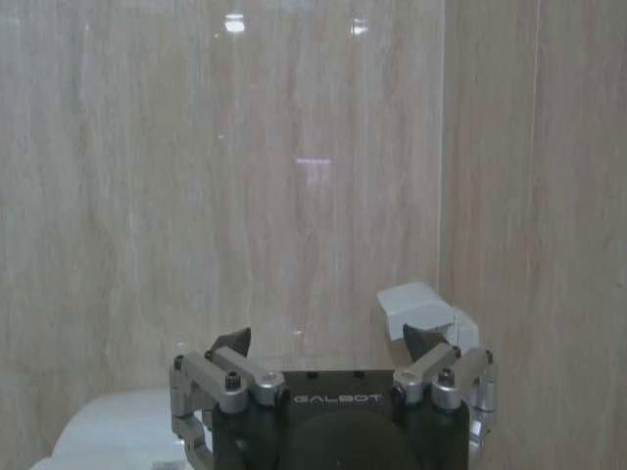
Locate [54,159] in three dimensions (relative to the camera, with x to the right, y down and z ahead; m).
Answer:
(-0.474, -0.105, 0.557)

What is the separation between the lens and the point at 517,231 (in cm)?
41.4

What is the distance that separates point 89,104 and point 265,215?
0.347 m

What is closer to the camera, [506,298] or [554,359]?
[554,359]

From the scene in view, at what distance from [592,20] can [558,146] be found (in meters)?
0.092

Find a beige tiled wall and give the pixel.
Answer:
(225, 176)

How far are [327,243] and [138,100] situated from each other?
395 millimetres

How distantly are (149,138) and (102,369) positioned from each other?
1.097 ft

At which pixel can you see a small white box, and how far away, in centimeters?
[419,309], 48.8 centimeters

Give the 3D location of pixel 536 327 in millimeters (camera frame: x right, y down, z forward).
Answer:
(271, 84, 384)

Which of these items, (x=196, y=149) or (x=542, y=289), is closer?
(x=542, y=289)

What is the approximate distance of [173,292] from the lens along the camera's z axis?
0.584 metres

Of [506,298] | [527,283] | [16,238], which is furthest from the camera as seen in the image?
[16,238]

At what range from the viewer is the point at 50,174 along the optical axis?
1.830 feet

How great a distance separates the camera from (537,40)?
0.369 metres

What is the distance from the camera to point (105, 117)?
1.839 feet

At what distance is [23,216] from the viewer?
556 mm

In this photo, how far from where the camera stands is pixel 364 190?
1.915ft

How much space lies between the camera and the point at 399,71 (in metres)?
0.580

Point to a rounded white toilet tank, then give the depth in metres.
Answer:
(117, 425), 0.452 metres
